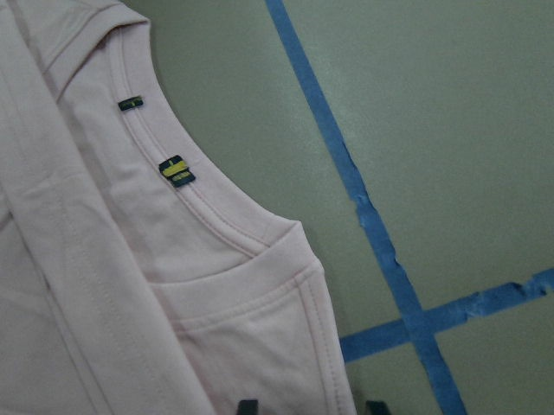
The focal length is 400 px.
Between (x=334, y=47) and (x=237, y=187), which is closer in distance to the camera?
(x=237, y=187)

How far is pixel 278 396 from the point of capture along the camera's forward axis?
156mm

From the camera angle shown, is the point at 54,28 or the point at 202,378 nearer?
the point at 202,378

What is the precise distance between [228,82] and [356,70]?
7.1 cm

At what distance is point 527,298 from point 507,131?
8.6 centimetres

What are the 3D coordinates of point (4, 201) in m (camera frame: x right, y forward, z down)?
(-0.131, 0.192, -0.002)

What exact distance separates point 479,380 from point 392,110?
13.3cm

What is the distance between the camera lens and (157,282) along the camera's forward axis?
17.4 centimetres

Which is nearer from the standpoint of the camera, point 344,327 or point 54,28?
point 344,327

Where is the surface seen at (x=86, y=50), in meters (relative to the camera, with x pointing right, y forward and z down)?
(-0.109, 0.228, -0.089)

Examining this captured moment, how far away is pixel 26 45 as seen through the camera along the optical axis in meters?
0.23

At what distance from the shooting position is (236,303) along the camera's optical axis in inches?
6.71

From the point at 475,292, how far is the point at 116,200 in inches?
6.61

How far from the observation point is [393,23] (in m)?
0.24

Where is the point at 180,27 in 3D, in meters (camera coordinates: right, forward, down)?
(-0.057, 0.235, -0.105)

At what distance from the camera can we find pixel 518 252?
179 mm

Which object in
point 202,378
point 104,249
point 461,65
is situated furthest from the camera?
point 461,65

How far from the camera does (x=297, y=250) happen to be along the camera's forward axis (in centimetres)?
17.9

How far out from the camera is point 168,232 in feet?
0.60

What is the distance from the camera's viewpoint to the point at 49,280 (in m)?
0.17

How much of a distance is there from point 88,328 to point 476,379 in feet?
0.52

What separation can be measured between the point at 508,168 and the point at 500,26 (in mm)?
98

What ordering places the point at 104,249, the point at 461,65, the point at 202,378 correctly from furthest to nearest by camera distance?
the point at 461,65, the point at 104,249, the point at 202,378
